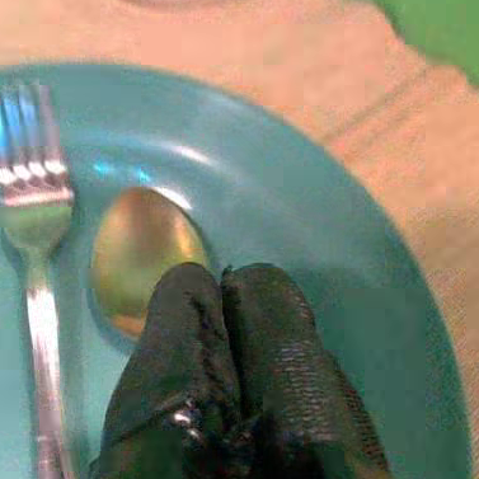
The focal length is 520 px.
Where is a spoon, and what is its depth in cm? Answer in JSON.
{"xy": [146, 235], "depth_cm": 15.7}
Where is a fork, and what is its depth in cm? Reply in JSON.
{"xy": [31, 172], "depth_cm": 17.7}
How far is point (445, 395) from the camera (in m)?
0.139
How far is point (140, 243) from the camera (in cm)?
15.6
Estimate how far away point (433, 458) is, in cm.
13.1
